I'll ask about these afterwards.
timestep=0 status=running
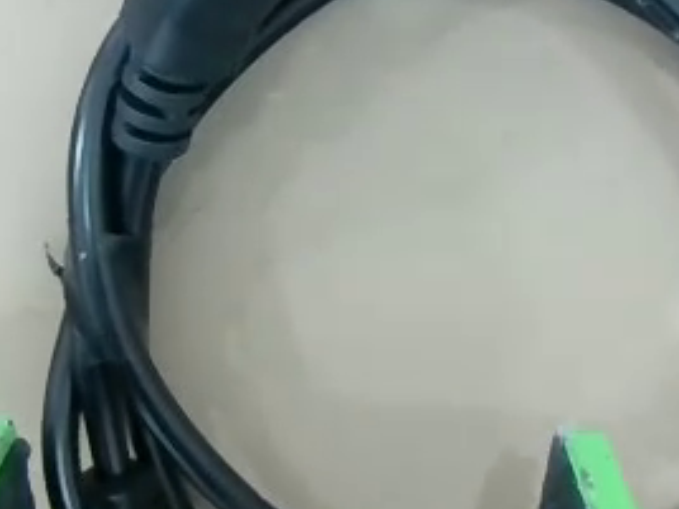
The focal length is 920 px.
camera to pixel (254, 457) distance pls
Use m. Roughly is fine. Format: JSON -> {"result_m": 0.17}
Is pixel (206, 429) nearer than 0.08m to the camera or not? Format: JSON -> {"result": false}
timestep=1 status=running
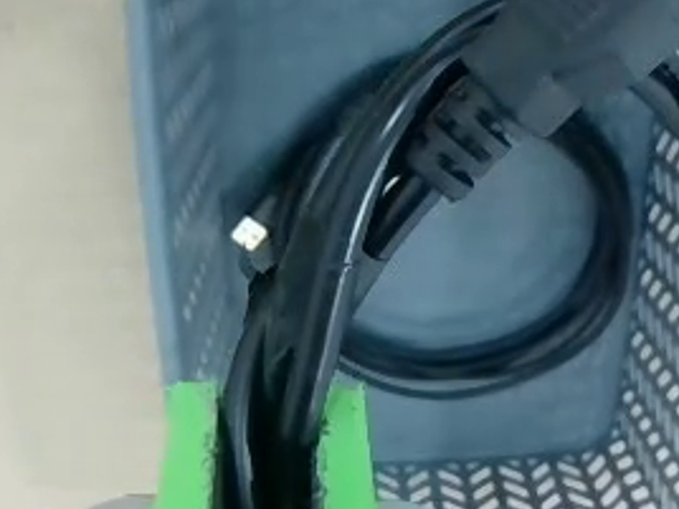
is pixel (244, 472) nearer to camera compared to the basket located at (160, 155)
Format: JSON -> {"result": true}
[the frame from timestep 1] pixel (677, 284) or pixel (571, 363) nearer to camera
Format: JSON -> {"result": "pixel (677, 284)"}
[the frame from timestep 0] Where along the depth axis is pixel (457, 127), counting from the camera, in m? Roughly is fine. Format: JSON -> {"result_m": 0.15}
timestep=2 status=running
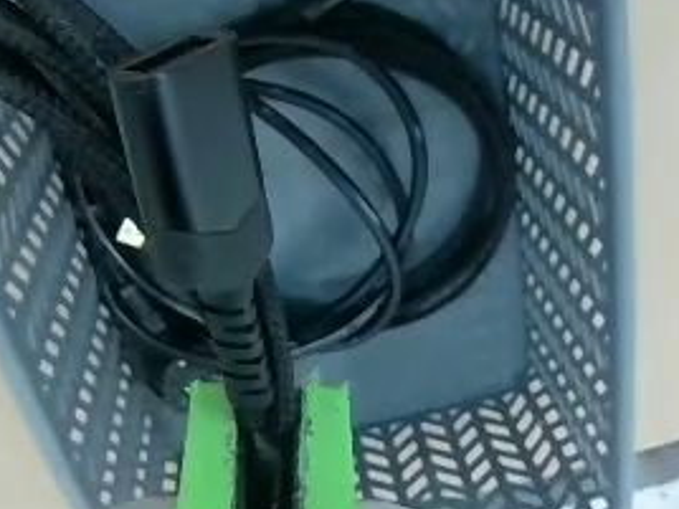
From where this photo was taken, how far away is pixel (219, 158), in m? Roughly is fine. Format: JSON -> {"result_m": 0.11}
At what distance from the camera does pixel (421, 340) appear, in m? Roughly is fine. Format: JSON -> {"result_m": 0.47}
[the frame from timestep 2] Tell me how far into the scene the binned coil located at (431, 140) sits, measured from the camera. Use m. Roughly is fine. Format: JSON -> {"result_m": 0.41}
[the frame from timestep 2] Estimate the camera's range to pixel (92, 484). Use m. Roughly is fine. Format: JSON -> {"result_m": 0.35}
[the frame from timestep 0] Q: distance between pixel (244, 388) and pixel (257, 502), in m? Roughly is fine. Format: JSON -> {"result_m": 0.02}
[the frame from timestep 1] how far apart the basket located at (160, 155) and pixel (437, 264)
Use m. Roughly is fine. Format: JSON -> {"result_m": 0.19}
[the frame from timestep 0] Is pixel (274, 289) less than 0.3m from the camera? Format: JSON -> {"result": true}
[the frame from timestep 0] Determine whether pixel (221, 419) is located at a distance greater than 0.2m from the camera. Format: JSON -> {"result": false}
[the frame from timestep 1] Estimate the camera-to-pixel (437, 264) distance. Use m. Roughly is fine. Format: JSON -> {"result_m": 0.44}
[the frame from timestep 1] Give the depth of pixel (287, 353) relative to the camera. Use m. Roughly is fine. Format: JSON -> {"result_m": 0.13}
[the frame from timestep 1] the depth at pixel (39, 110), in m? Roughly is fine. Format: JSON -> {"result_m": 0.41}
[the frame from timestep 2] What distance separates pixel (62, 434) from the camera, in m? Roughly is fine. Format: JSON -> {"result_m": 0.33}
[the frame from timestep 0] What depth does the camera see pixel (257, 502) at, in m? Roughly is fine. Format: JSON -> {"result_m": 0.15}
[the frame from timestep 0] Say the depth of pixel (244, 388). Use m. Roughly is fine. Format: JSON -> {"result_m": 0.16}
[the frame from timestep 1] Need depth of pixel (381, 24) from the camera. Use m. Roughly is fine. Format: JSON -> {"result_m": 0.39}
